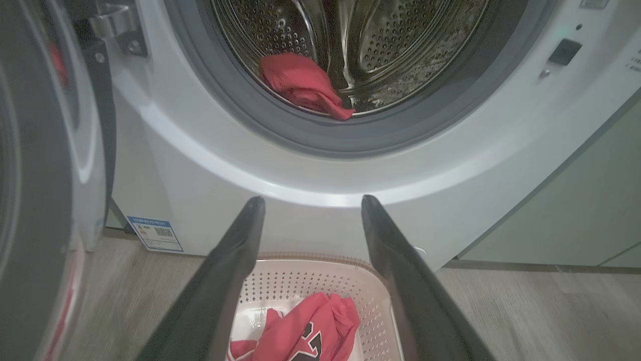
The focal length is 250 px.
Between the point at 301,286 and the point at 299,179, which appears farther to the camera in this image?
the point at 301,286

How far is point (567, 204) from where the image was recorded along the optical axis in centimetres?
39.7

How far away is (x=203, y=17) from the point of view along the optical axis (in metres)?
0.22

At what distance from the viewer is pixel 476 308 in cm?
56.4

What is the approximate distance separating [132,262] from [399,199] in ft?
1.81

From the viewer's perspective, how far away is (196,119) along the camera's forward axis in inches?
11.31

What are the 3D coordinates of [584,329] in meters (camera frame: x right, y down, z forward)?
(0.662, 0.348, 0.566)

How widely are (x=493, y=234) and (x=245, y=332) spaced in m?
0.50

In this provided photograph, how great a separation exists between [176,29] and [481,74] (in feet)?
0.99

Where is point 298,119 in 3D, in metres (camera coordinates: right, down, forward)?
(-0.029, -0.094, 0.323)

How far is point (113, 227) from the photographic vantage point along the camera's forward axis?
46.2cm

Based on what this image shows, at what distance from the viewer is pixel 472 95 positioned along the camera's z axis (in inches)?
10.32

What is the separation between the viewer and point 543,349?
0.52 meters

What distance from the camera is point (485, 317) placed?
1.811ft

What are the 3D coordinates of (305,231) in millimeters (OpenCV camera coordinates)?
(-26, 71, 423)

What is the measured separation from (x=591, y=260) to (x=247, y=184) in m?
0.83

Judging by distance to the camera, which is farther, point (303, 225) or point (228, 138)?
point (303, 225)

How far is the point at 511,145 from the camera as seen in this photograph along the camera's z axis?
11.59 inches

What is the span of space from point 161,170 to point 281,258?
8.64 inches

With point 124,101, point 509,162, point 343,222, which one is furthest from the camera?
point 343,222

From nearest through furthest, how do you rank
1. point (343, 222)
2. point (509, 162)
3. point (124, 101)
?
point (124, 101), point (509, 162), point (343, 222)

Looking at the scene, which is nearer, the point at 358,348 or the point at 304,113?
the point at 304,113

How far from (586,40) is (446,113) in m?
0.14
